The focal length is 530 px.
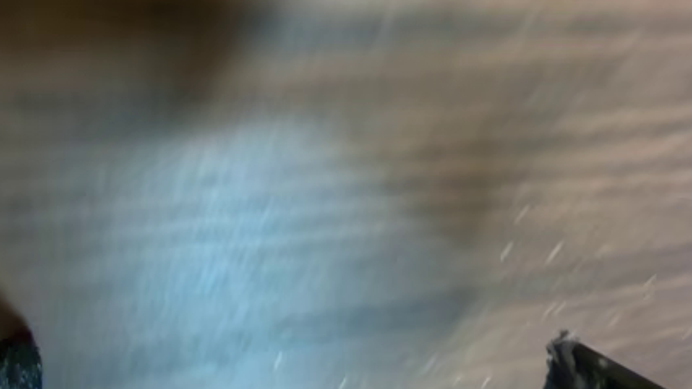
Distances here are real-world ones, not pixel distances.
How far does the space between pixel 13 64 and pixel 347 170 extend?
0.052 metres

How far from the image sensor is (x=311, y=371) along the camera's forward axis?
0.386 ft

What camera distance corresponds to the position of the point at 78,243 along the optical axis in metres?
0.082

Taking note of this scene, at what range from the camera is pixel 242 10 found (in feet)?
0.229

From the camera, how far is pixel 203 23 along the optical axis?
6.9 cm

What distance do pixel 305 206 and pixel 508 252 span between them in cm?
4.8

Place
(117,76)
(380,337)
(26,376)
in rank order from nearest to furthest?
(117,76) → (26,376) → (380,337)

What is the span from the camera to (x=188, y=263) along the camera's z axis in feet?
0.298

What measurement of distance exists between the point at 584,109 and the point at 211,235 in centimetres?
7.0

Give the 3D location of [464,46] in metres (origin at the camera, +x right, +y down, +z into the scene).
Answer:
(0.018, -0.023, 0.084)

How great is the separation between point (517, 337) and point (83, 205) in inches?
4.12

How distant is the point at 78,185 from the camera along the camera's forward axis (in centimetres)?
7.6

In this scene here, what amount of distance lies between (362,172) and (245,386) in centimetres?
5.6

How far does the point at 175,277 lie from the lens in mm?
92

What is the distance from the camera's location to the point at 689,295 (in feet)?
0.482

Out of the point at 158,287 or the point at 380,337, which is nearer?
the point at 158,287

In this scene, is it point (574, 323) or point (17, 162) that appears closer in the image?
point (17, 162)

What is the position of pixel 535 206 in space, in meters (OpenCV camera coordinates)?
(0.038, 0.002, 0.110)

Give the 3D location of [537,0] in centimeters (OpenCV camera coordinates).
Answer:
(2.9, -3.0, 8.3)

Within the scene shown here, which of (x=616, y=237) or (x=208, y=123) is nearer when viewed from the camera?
(x=208, y=123)

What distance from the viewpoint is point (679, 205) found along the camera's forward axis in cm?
12.3

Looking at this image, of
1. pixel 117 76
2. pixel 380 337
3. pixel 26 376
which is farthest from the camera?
pixel 380 337
